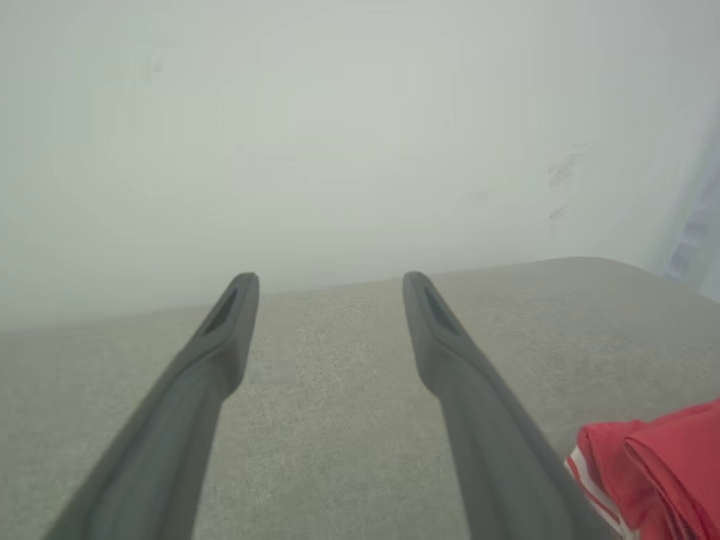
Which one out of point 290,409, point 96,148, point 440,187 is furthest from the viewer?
point 440,187

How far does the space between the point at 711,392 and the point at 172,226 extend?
2.066ft

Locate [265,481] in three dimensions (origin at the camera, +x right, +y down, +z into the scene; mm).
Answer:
(-58, 131, 227)

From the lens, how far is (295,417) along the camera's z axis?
272 mm

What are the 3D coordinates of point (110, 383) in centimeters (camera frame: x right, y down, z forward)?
(-20.5, 9.4, 29.2)

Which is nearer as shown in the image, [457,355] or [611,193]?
[457,355]

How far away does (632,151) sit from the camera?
78.8cm

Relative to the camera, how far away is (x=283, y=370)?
1.041 feet

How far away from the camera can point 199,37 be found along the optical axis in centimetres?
43.4

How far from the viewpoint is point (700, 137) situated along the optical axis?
0.848 meters

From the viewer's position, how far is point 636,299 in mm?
471

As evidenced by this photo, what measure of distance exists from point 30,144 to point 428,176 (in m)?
0.564

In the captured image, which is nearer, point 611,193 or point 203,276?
point 203,276

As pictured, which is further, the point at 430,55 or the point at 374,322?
the point at 430,55

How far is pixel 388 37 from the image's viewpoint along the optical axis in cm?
51.8

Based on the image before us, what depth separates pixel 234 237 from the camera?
21.78 inches

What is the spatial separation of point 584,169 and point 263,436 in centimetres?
79.5

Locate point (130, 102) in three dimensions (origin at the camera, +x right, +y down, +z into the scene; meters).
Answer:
(-0.287, -0.210, 0.434)

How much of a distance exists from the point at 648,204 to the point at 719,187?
16.8cm

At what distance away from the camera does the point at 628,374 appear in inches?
13.34

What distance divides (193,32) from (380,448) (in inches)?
19.72

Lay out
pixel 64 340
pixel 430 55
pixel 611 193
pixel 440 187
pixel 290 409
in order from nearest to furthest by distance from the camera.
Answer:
pixel 290 409
pixel 64 340
pixel 430 55
pixel 440 187
pixel 611 193

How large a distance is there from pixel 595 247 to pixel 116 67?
97.7 cm
